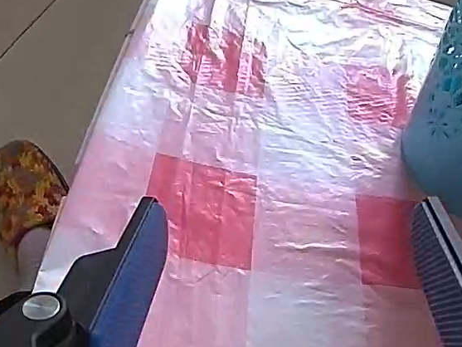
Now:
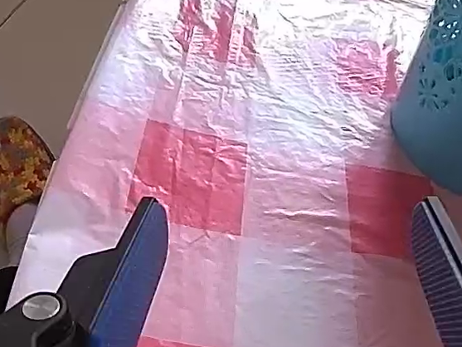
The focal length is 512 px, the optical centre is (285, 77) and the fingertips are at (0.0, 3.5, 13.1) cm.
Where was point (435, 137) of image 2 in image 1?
[446, 165]
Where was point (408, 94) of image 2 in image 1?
[418, 122]
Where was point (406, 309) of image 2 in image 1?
[416, 339]
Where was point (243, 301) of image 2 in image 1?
[254, 336]
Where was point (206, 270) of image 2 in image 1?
[216, 305]
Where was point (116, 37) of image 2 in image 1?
[124, 68]
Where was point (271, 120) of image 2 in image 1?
[280, 151]
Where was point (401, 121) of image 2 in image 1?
[412, 149]
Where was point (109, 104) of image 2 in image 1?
[117, 138]
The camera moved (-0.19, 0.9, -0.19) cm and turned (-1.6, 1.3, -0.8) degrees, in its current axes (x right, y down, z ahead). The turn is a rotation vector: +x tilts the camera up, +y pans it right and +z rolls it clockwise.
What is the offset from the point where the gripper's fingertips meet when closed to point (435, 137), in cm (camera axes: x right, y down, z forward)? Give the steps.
Same point in image 1: (446, 165)
Lens distortion: too large to triangulate
Depth ~ 27.1 cm
Right of the camera ~ 8.3 cm
Down from the camera ~ 3.3 cm
From the fingertips = (right, down, depth) - fingertips = (8.3, 3.3, 27.1) - (0.0, 3.5, 13.1) = (8.3, -0.2, 14.0) cm
Between the fingers? no
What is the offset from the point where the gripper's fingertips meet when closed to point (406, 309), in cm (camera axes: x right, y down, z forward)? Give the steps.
Same point in image 1: (416, 339)
Lens distortion: too large to triangulate
Depth ~ 21.8 cm
Right of the camera ~ 5.7 cm
Down from the camera ~ 10.9 cm
From the fingertips = (right, down, depth) - fingertips = (5.7, 10.9, 21.8) - (0.0, 3.5, 13.1) = (5.7, 7.4, 8.7) cm
Between the fingers? no
